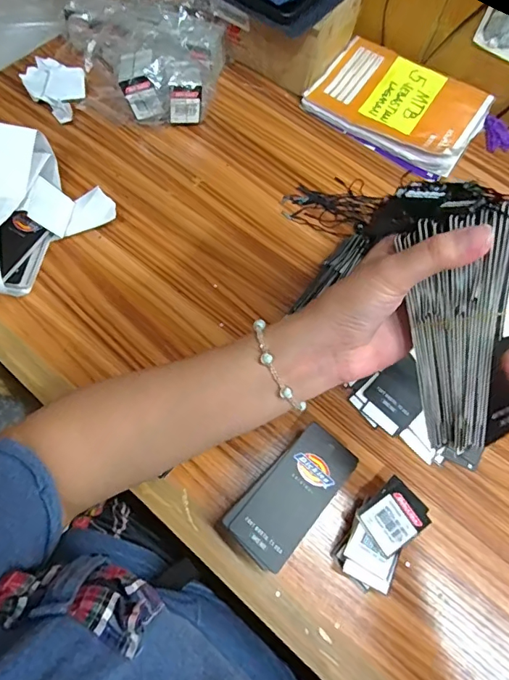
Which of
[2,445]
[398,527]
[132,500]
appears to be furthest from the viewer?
[132,500]

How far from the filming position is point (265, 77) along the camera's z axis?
1.936 feet

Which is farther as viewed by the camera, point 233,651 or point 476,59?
point 476,59

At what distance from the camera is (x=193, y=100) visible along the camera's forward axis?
518 mm

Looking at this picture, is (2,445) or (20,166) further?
(20,166)

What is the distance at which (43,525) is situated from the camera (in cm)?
27.5

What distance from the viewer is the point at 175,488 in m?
0.401

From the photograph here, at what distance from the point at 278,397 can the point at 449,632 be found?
0.867 feet

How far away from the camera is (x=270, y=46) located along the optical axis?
22.58 inches

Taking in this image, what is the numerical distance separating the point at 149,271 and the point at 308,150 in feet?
0.825

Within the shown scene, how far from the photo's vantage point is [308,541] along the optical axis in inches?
15.69

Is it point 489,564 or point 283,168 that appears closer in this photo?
point 489,564

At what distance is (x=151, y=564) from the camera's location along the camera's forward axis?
1.478 ft

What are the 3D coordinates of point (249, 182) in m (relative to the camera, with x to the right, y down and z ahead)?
(-0.006, -0.188, 0.535)

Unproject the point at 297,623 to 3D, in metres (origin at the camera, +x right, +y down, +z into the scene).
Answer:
(0.034, 0.223, 0.377)

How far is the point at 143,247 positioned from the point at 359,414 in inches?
11.20

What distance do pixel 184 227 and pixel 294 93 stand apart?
0.245 m

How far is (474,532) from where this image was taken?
1.352 ft

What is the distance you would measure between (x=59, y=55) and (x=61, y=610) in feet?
2.026

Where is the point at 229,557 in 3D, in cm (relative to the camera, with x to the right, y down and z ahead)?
(-2.1, 17.9, 39.3)

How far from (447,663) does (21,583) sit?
1.084 feet

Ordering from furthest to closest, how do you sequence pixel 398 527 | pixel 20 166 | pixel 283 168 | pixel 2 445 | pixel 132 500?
1. pixel 283 168
2. pixel 132 500
3. pixel 20 166
4. pixel 398 527
5. pixel 2 445

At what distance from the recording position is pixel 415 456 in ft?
1.398
